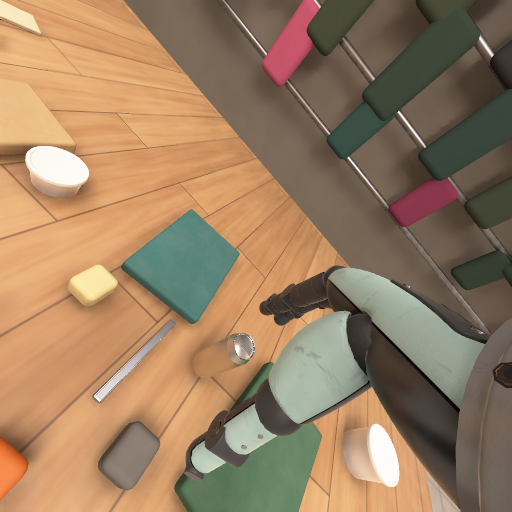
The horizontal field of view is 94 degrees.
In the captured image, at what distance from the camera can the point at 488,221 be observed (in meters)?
1.43

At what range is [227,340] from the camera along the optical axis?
42.0 cm

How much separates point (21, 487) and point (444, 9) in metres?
2.06

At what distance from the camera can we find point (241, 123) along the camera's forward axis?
2.00m

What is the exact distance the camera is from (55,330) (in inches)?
14.86

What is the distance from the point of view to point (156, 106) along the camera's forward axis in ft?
2.95

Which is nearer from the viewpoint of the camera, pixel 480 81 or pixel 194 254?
pixel 194 254

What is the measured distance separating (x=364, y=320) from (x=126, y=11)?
175.2 cm

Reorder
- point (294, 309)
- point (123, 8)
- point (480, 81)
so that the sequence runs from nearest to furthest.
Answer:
1. point (294, 309)
2. point (123, 8)
3. point (480, 81)

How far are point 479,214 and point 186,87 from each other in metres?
1.81

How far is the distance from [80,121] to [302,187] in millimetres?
1679

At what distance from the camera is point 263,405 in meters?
0.08

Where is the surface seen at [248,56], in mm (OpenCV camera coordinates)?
(-56, -1487, 1759)

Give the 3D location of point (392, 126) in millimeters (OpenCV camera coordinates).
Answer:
(937, -889, 1621)

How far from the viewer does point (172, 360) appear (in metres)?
0.47

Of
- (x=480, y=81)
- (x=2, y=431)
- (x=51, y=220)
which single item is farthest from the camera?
(x=480, y=81)

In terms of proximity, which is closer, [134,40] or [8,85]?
[8,85]

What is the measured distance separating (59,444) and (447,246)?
232.4 centimetres

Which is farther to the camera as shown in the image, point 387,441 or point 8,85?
point 387,441

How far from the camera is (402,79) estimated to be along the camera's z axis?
1.29 metres

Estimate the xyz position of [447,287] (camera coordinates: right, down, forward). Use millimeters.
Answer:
(1440, 237, 1775)

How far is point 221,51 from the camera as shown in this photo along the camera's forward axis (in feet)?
5.95

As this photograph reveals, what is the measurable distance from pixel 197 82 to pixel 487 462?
2508 mm
